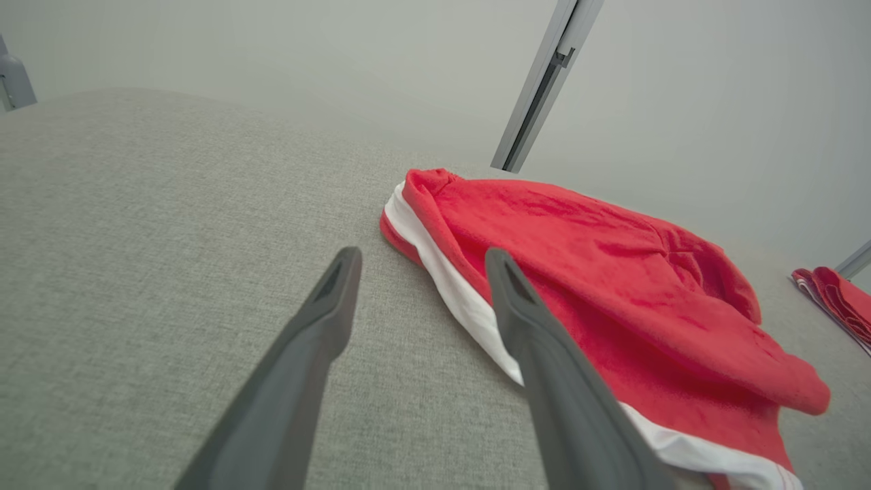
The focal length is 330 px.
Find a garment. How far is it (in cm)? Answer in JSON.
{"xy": [645, 291], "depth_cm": 20.0}
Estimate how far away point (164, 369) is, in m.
0.138
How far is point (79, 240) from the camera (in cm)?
17.5
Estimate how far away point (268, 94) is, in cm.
63.6
